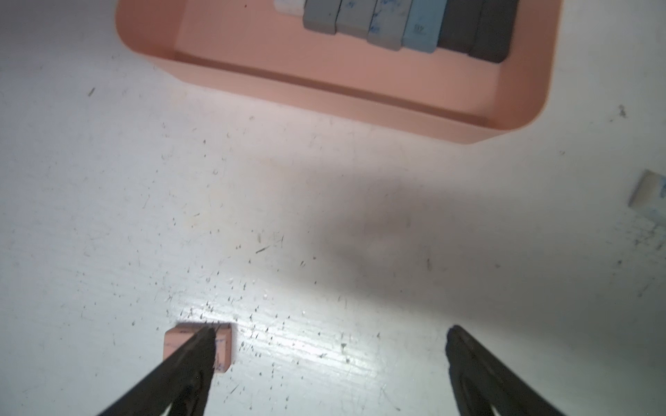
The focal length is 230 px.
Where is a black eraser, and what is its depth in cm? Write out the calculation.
Position in the image: (491, 45)
Opposite edges: (478, 24), (512, 33)
Span in pixels = sqrt((512 - 478)^2 + (33 - 24)^2) = 35 px
Actual span ≈ 2.5 cm
Distance from the camera = focal length * actual span / span in pixels = 230 * 2.5 / 35 = 16.4 cm
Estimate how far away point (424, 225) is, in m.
0.170
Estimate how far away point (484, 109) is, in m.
0.173
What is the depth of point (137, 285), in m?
0.176
